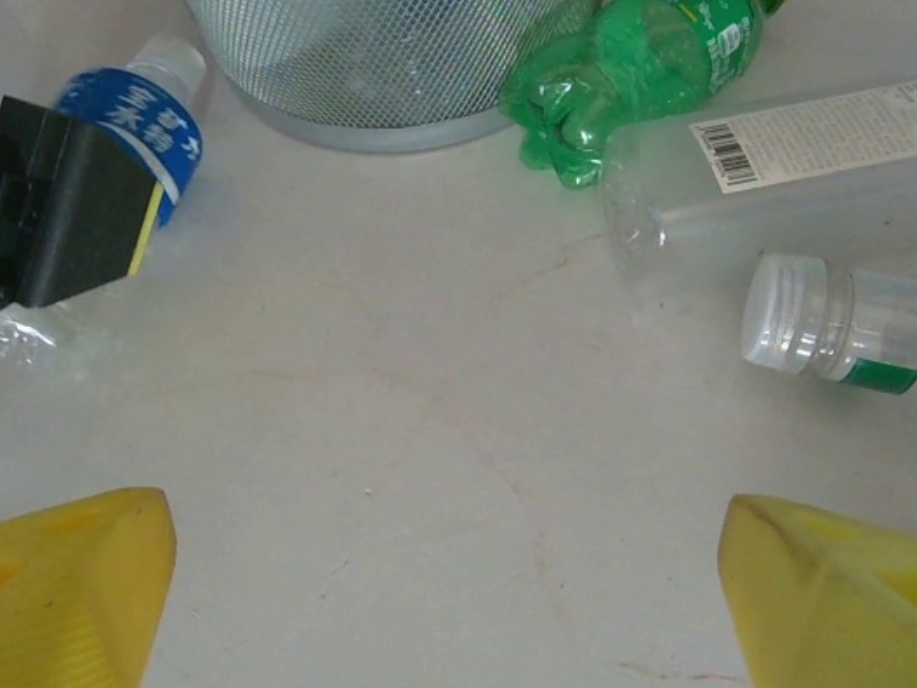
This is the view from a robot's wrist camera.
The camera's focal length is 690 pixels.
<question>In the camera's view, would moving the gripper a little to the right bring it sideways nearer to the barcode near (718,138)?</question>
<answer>yes</answer>
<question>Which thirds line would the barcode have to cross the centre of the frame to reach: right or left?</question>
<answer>left</answer>
